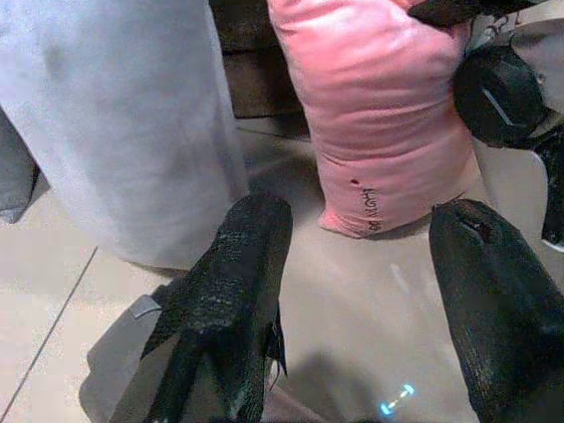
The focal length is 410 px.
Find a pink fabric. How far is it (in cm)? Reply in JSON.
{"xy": [371, 70], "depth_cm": 37.2}
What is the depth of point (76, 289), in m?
0.597
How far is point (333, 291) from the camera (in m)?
0.574
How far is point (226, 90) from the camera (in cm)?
39.4
